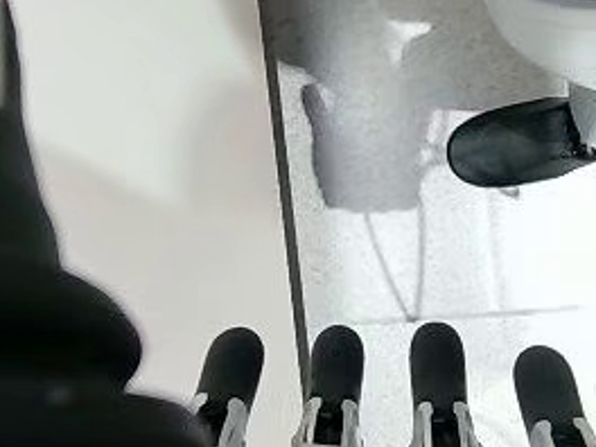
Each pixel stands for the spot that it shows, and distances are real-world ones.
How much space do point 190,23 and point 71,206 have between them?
17.1 centimetres

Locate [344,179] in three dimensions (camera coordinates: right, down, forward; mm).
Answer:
(41, -37, 607)

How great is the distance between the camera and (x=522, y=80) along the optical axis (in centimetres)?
57.5

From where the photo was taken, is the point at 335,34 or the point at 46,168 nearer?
the point at 46,168

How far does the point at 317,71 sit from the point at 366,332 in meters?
0.231

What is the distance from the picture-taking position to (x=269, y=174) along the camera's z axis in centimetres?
52.4

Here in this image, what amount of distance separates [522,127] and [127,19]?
1.062ft

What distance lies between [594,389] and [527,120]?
0.228m

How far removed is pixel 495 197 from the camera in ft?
1.907

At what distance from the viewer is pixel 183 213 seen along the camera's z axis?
1.282 ft

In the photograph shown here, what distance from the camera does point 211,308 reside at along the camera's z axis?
41.2 cm

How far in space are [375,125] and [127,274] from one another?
0.321 m

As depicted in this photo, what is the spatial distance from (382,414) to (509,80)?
0.991 ft

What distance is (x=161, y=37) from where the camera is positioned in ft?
1.276

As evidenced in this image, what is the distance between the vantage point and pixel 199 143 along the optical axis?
41.9 cm

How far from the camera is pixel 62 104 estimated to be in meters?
0.302

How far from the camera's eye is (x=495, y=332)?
1.912ft

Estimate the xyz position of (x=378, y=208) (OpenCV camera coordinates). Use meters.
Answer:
(0.070, -0.012, 0.601)

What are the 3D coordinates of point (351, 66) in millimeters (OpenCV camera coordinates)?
(46, -135, 604)
